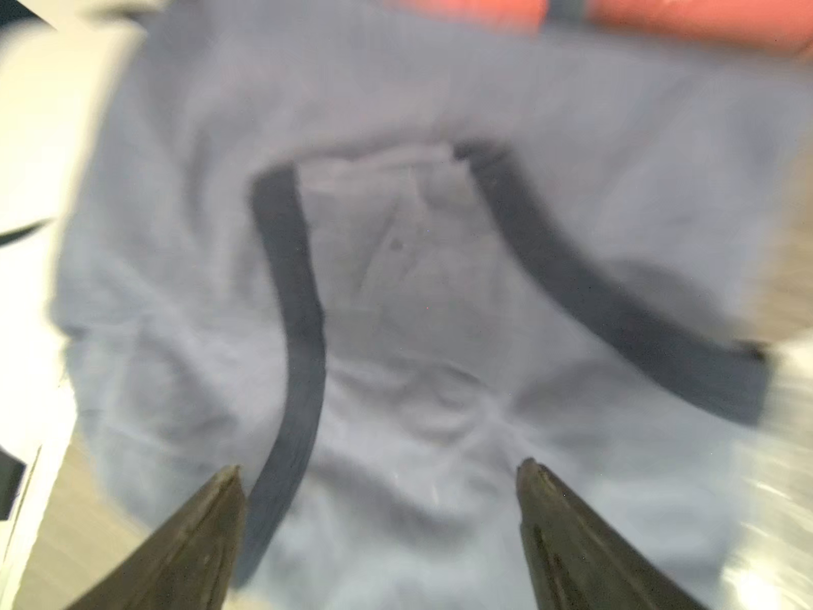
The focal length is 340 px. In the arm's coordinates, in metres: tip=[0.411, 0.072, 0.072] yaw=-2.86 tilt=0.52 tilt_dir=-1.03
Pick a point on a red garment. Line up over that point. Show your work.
Red garment: pixel (671, 21)
Going straight down, the gripper lands at: (386, 433)
Gap right in the picture ≈ 0.107 m
Gap up in the picture ≈ 0.145 m
Picture right, in the arm's axes = (cos(yaw), sin(yaw)) = (cos(-2.86), sin(-2.86)) = (-0.961, -0.278)
Picture up, in the arm's axes = (-sin(yaw), cos(yaw)) = (0.278, -0.961)
Move = gap right × picture right + gap up × picture up = 0.107 × (-0.961, -0.278) + 0.145 × (0.278, -0.961) = (-0.063, -0.169) m
Goal = tip + move = (0.411, 0.072) + (-0.063, -0.169) = (0.348, -0.097) m
Length of the move = √((-0.063)² + (-0.169)²) = 0.180 m
Lined up to begin with (within 0.02 m)? 0.180 ≥ 0.02, so no
